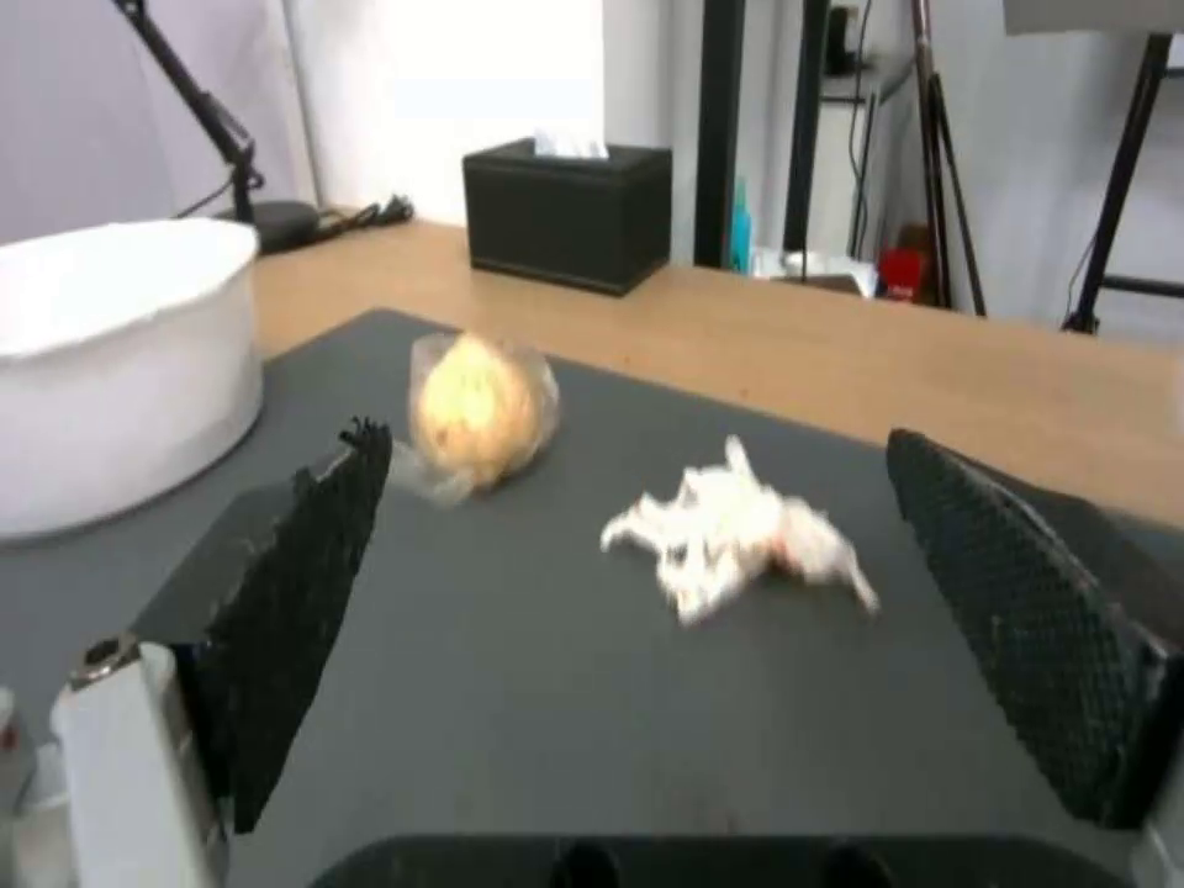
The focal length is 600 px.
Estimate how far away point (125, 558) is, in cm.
33.7
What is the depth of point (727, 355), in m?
0.505
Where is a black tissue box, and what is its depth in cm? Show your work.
Location: (561, 220)
Endpoints: (466, 208), (670, 224)
Apparent span = √((670 − 466)² + (224 − 208)²) = 205 px
Physical span ≈ 22.8 cm
Distance from the camera = focal length × physical span / apparent span = 600 × 22.8 / 205 = 66.7 cm
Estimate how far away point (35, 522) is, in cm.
34.1
